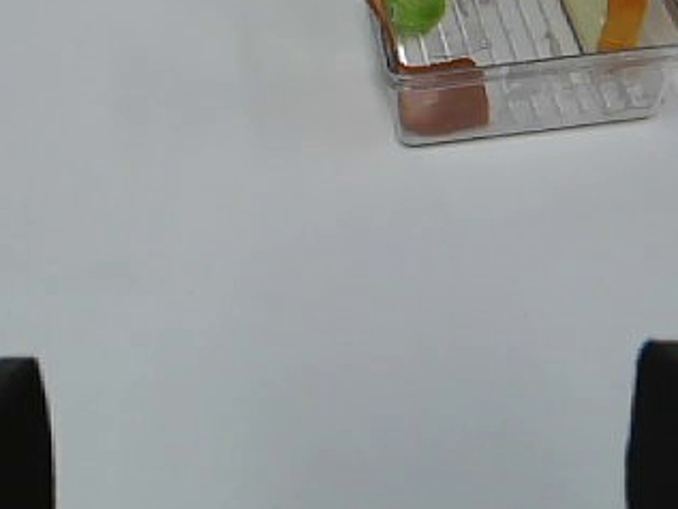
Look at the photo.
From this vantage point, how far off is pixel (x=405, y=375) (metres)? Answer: about 0.409 m
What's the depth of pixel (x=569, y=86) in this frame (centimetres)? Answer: about 45.9 cm
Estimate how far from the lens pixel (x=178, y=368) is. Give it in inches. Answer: about 16.2 in
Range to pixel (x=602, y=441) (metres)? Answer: about 0.392 m
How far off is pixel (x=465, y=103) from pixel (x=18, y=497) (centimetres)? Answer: about 37.0 cm
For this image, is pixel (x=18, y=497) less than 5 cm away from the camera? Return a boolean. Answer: false
